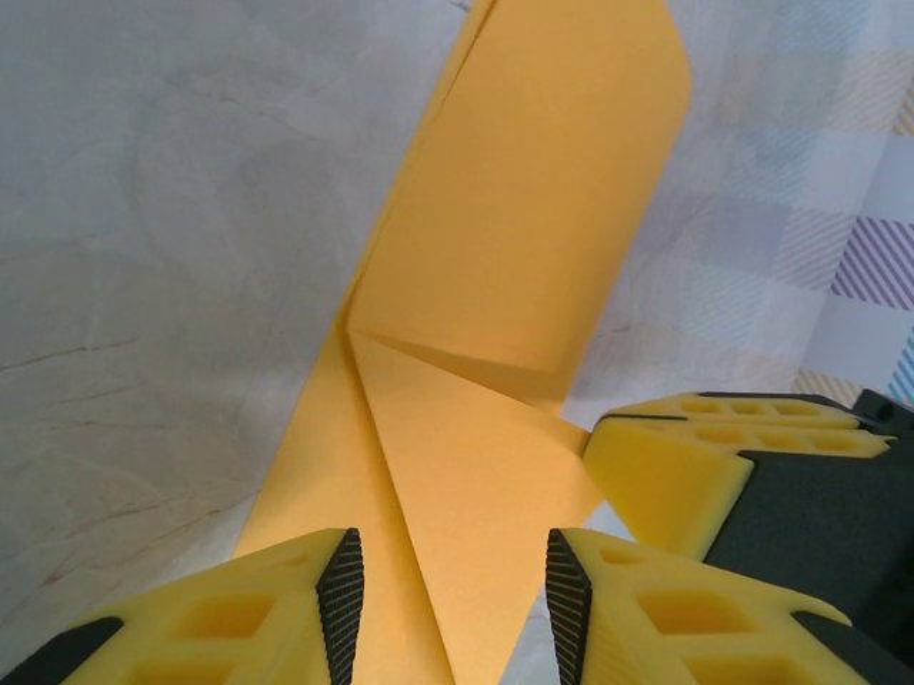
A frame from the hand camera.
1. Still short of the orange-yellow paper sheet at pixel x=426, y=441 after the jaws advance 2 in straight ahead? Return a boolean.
false
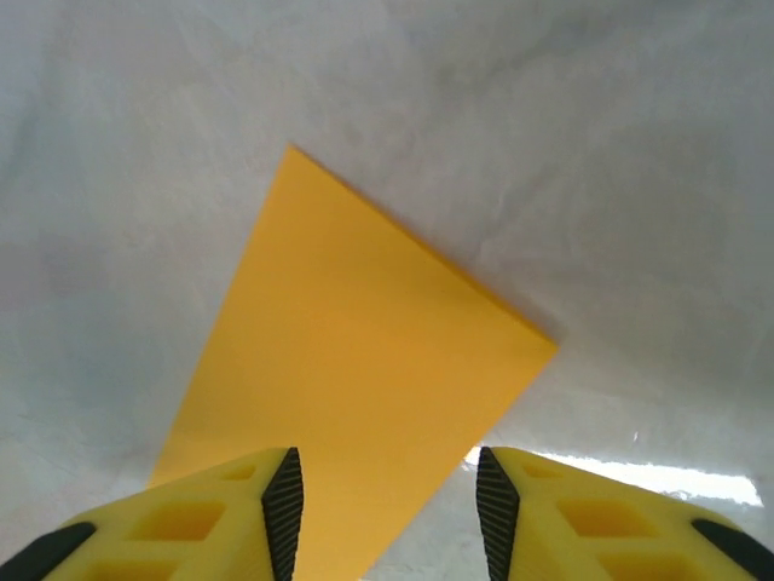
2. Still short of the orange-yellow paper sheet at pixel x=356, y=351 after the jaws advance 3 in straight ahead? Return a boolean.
false
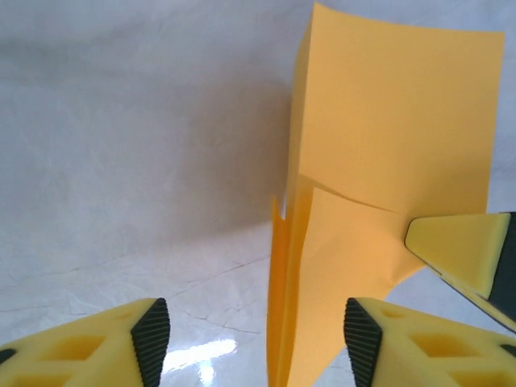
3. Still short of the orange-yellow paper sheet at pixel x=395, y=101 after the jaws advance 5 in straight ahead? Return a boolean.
false
